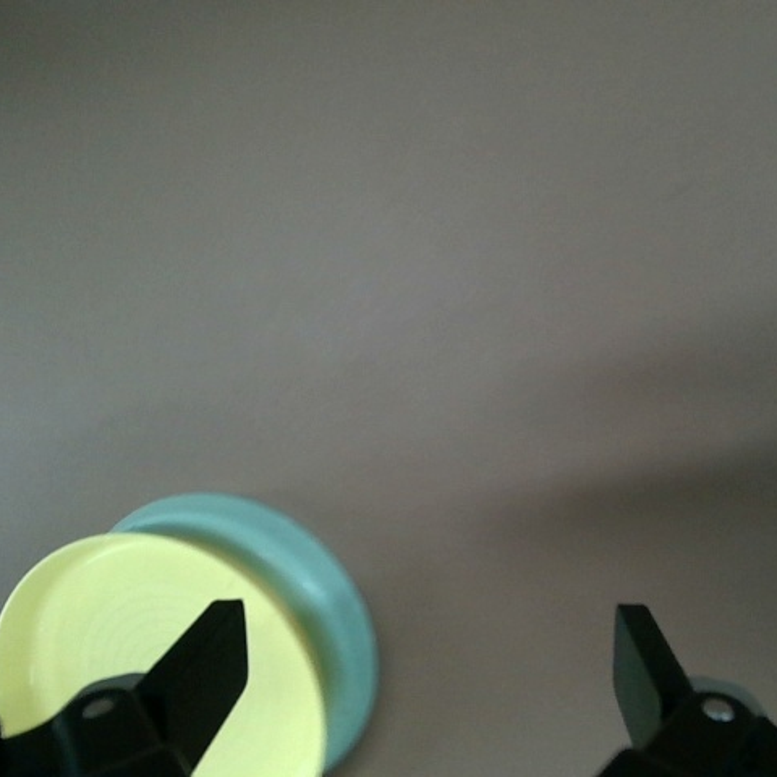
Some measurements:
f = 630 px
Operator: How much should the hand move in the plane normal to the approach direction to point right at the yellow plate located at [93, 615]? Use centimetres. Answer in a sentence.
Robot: Move 18.6 centimeters left and 7.3 centimeters down.
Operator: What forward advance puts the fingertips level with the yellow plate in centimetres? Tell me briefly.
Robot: Looks like 14.8 centimeters.
